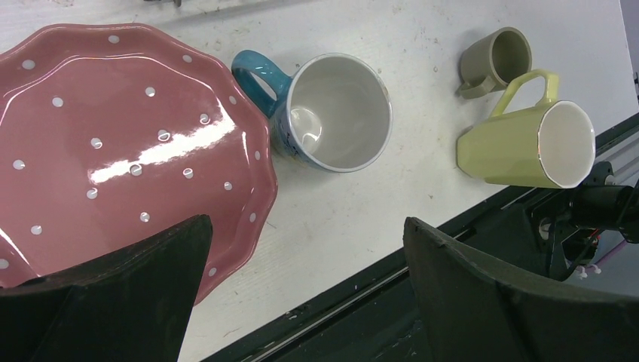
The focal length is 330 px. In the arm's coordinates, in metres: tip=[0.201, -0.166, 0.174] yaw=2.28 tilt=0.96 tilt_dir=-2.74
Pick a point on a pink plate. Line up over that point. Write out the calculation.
Pink plate: at (134, 128)
Where the gripper would land: (257, 208)
Error right in the picture ≈ -0.084 m
Error up in the picture ≈ 0.056 m
Picture right, in the arm's axes = (cos(yaw), sin(yaw)) = (cos(2.28), sin(2.28)) = (-0.651, 0.759)
Picture up, in the arm's axes = (-sin(yaw), cos(yaw)) = (-0.759, -0.651)
Move = error right · picture right + error up · picture up = -0.084 · (-0.651, 0.759) + 0.056 · (-0.759, -0.651) = (0.012, -0.100) m
Target = tip + move = (0.201, -0.166) + (0.012, -0.100) = (0.213, -0.266) m
Distance to move = √(0.012² + (-0.100)²) = 0.101 m
Already lined up (within 0.02 m)? 0.101 ≥ 0.02, so no
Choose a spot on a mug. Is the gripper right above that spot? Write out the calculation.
Mug: at (529, 148)
Where the gripper would land: (257, 208)
Error right in the picture ≈ 0.243 m
Error up in the picture ≈ 0.053 m
Picture right, in the arm's axes = (cos(yaw), sin(yaw)) = (cos(2.28), sin(2.28)) = (-0.651, 0.759)
Picture up, in the arm's axes = (-sin(yaw), cos(yaw)) = (-0.759, -0.651)
Move = error right · picture right + error up · picture up = 0.243 · (-0.651, 0.759) + 0.053 · (-0.759, -0.651) = (-0.198, 0.150) m
Target = tip + move = (0.201, -0.166) + (-0.198, 0.150) = (0.003, -0.016) m
Distance to move = √((-0.198)² + 0.150²) = 0.248 m
Lined up (within 0.02 m)? 0.248 ≥ 0.02, so no
